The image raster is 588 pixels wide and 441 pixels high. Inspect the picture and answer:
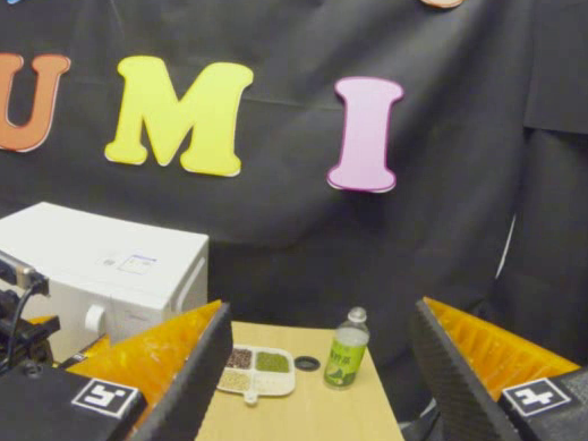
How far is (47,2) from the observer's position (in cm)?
65.3

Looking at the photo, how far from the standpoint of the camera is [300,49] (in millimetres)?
776

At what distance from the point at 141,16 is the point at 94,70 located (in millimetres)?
199

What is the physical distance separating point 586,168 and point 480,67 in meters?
0.412

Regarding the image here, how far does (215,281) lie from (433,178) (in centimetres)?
63.7

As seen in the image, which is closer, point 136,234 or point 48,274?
point 48,274

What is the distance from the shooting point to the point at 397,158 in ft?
2.765

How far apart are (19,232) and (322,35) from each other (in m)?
0.840

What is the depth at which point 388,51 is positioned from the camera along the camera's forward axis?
774 mm

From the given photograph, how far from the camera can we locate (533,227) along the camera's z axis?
781 millimetres

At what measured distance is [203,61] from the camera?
778 mm

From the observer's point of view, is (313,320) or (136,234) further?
(313,320)

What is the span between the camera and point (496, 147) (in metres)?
0.822

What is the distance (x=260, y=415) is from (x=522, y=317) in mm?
689

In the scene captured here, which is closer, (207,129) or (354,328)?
(354,328)

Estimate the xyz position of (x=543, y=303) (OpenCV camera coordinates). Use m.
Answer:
(0.597, 0.258, 0.714)

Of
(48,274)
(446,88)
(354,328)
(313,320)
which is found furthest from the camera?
(313,320)

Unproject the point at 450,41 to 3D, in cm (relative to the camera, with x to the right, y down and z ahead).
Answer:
(39.3, -49.5, 73.7)

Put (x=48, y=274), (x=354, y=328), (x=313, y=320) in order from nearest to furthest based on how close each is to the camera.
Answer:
(x=48, y=274) < (x=354, y=328) < (x=313, y=320)

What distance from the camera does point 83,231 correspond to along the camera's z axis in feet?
2.113

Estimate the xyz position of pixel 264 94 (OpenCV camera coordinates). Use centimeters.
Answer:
(-7.3, -33.6, 81.0)

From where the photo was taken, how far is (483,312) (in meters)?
0.956

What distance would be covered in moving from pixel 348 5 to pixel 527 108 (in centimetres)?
57.0
